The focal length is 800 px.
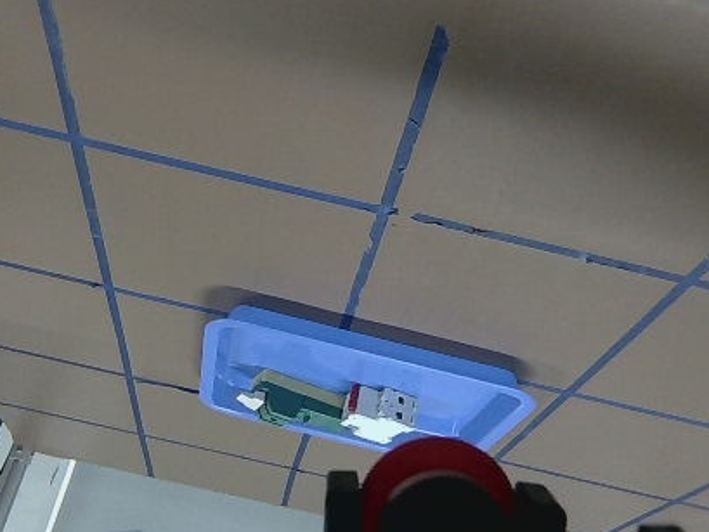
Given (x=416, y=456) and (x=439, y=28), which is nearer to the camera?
(x=416, y=456)

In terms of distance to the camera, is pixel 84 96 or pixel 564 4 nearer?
pixel 564 4

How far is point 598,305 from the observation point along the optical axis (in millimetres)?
676

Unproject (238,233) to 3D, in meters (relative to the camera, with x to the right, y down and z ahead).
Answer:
(-0.098, -0.028, 0.673)

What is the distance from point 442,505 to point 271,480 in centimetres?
117.8

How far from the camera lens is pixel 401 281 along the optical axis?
0.696m

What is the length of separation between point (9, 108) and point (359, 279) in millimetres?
314

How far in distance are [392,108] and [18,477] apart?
3.844 ft

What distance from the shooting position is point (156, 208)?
66.1 centimetres

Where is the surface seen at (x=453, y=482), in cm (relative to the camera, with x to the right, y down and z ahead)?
(2.1, 4.6, 17.3)

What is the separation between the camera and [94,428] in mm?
1222

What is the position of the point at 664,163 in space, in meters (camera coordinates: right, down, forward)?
(0.198, -0.065, 0.515)

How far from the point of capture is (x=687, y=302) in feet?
2.129

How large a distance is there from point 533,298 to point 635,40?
28.8cm

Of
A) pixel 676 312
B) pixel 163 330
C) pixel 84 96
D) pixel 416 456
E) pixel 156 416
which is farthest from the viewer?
pixel 156 416

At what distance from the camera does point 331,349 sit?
79.9 cm

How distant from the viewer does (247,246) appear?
2.255ft

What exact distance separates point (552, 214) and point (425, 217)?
0.304 ft

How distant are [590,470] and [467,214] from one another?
54.7 cm

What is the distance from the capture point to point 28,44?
0.514 m

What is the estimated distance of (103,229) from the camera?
70.4 cm

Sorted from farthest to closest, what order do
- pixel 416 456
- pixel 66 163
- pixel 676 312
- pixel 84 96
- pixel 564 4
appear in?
pixel 676 312 → pixel 66 163 → pixel 84 96 → pixel 564 4 → pixel 416 456

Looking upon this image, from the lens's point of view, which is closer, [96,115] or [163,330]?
[96,115]
